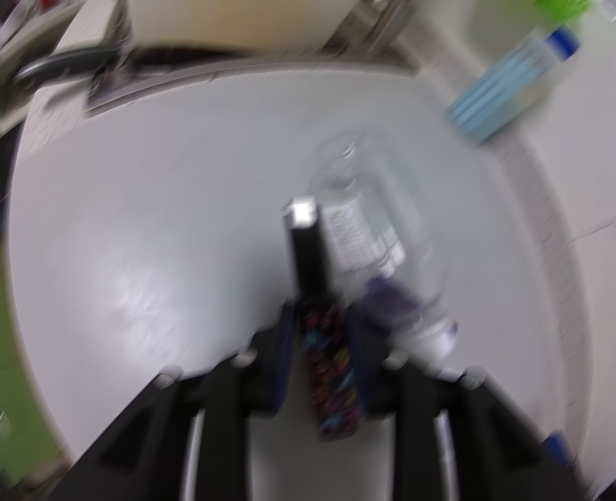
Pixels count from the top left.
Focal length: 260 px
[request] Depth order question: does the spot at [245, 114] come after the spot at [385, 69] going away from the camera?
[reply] no
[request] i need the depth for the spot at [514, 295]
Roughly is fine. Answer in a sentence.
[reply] It's 217 millimeters away.
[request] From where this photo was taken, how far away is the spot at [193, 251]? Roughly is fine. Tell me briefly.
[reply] Roughly 139 millimeters from the viewpoint.
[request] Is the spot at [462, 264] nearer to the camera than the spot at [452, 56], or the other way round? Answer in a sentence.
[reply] The nearer one is the spot at [462, 264].
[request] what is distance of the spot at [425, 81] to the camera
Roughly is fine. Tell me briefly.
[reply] Around 278 millimeters.
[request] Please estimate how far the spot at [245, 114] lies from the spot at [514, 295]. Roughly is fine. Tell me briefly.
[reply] 322 millimeters
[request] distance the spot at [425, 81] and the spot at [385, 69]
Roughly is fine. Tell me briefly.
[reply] Approximately 73 millimeters.
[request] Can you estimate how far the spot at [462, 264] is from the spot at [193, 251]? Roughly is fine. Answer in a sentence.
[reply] My estimate is 213 millimeters.
